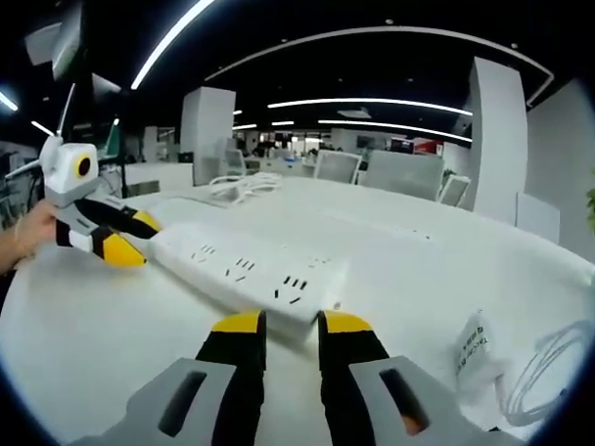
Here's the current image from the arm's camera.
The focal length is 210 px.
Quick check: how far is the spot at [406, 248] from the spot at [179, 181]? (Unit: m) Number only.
2.15
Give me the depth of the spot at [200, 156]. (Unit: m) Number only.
3.91
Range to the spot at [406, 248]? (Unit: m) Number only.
0.29
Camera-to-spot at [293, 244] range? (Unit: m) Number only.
0.28
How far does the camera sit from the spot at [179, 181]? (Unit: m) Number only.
1.86
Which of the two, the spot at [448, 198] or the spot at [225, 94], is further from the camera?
spot at [225, 94]
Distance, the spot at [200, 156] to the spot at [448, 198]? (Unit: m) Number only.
4.35
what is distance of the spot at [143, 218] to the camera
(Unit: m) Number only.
0.21
